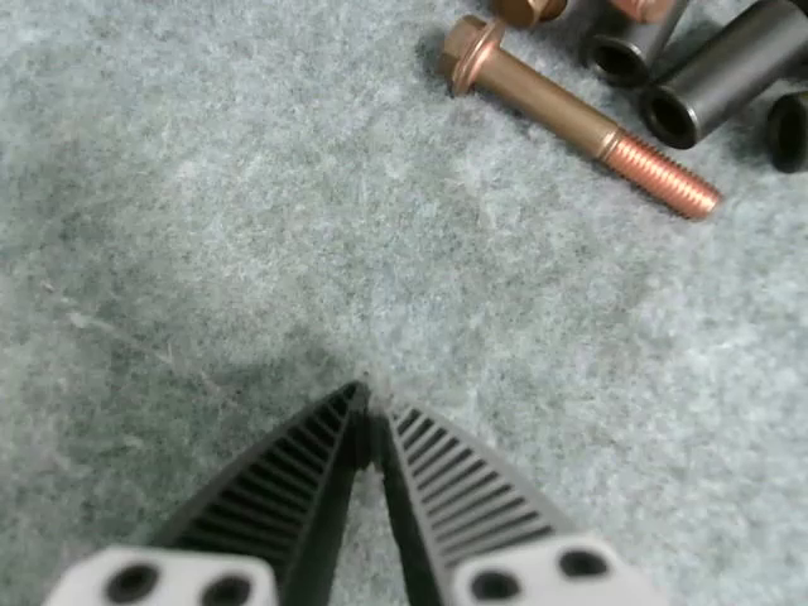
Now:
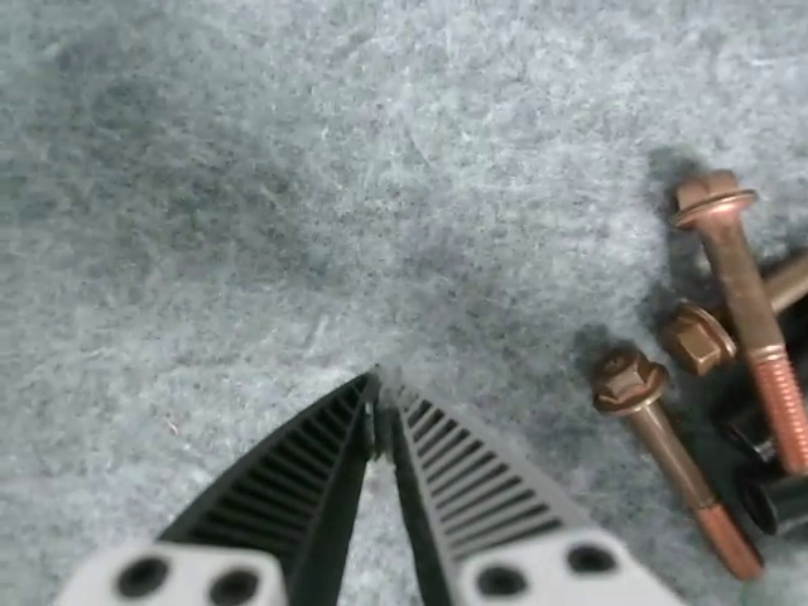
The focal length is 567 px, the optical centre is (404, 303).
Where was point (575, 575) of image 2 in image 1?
on the gripper
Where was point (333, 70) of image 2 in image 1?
out of view
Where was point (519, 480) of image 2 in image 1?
on the gripper
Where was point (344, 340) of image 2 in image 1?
[191, 140]
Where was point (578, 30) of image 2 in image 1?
out of view
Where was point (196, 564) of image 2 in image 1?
on the gripper
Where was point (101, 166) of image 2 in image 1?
out of view
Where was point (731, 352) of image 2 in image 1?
out of view
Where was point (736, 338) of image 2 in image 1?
out of view
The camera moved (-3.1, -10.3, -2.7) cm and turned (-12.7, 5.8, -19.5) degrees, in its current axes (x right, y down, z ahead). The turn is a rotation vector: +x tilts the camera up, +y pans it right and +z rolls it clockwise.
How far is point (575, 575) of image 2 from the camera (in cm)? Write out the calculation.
Match in image 1: it moves with the camera, so can't triangulate
Depth ≈ 7.2 cm
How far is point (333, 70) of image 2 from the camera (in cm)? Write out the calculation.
Match in image 1: out of view, so can't triangulate
Depth ≈ 15.3 cm
